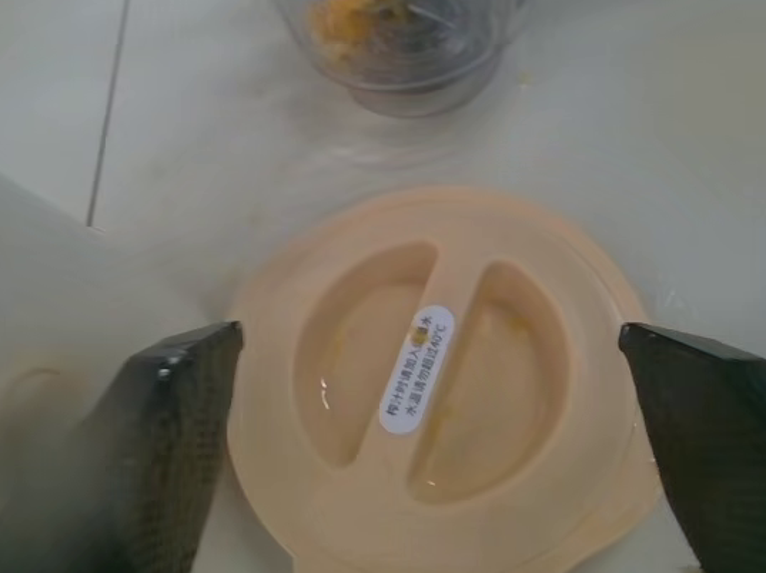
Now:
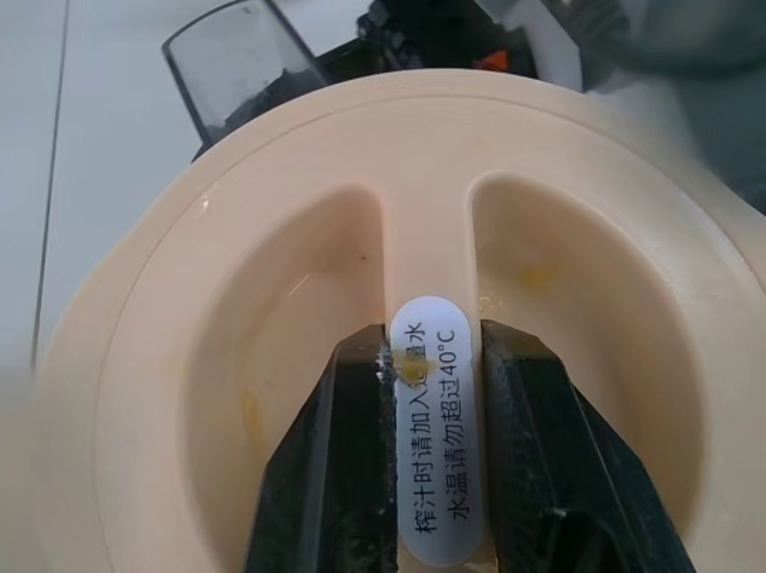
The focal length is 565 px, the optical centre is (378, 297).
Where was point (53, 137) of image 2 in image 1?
[125, 49]
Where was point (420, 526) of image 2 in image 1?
moved
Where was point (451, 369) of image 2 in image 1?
moved
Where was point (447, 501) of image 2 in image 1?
moved
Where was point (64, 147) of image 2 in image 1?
[136, 56]
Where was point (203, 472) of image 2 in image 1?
moved
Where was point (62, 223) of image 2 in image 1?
[128, 126]
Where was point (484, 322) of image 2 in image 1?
moved
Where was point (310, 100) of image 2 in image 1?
moved
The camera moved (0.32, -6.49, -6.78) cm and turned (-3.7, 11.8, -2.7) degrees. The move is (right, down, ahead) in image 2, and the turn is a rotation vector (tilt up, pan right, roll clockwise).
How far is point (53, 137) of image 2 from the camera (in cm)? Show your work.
In image 1: (125, 49)
Lens distortion: small
With the camera's turn undone = (125, 49) rotated by (3.7, -11.8, 2.7) degrees = (-28, -48)
Shift in y = -48 - 137 = -185 px
Pixels from centre = -48 - 297 = -345 px
Depth = (focal length * move down - pixels from centre * move ahead) / shift = (565 * (-6.49) - (-345) * (-6.78)) / (-185) = (-3666.85 - 2339.1) / (-185) = -6005.95 / (-185) = 32.5 cm
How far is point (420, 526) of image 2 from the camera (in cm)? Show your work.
In image 1: it moved, so can't triangulate
Estimated depth ~ 8.0 cm
